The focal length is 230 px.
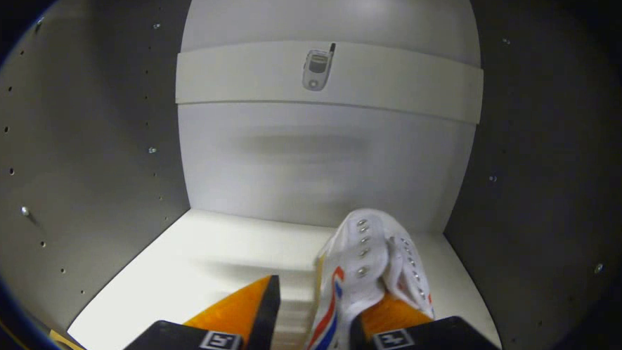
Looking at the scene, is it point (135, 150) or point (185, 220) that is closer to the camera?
point (135, 150)

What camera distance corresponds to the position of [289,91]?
19.8 centimetres

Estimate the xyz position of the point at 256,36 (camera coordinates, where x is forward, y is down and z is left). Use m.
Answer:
(0.179, -0.152, 0.052)

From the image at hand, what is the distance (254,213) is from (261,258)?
75 mm

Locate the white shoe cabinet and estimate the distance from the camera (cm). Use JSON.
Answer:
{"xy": [319, 157], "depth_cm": 22.2}

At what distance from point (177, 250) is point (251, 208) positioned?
0.332ft

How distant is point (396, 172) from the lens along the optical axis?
221 mm

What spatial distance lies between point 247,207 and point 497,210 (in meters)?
0.260

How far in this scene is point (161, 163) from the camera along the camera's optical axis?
0.205m

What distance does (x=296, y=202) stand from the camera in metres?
0.245

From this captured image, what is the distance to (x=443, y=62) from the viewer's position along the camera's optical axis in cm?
16.9

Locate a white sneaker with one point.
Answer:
[362,262]

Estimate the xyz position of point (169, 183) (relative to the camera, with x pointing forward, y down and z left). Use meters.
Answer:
(0.222, 0.010, 0.157)

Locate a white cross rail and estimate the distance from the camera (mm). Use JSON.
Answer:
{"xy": [404, 90], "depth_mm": 186}

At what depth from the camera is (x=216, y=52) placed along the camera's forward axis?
0.610 ft

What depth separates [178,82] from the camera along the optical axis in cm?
20.0

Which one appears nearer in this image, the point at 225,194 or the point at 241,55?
the point at 241,55

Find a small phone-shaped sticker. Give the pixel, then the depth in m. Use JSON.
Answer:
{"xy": [316, 69], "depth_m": 0.187}

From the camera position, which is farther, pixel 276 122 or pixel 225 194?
pixel 225 194

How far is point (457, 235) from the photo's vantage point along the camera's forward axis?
8.32 inches

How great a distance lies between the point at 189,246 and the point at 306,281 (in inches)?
4.81
